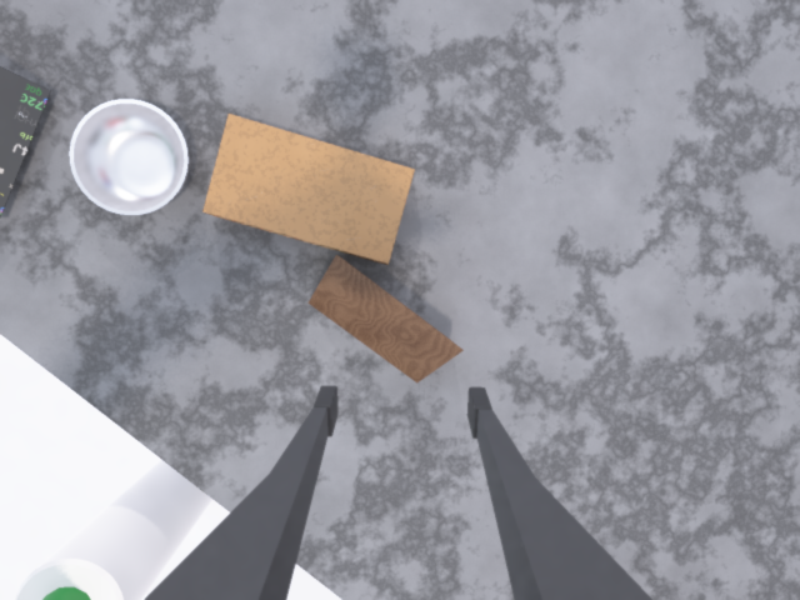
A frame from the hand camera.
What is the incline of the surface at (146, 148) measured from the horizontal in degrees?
Around 0 degrees
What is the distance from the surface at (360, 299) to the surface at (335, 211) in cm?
Around 7.5 cm
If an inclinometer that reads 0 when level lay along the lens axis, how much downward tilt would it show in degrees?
Around 85 degrees
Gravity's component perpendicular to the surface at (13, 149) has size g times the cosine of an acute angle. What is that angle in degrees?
Around 42 degrees
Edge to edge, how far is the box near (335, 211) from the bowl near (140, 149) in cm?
Around 2.0 cm
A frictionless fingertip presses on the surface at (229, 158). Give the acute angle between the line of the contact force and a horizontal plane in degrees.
Around 90 degrees
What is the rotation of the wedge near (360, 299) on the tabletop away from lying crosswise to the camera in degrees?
Around 37 degrees
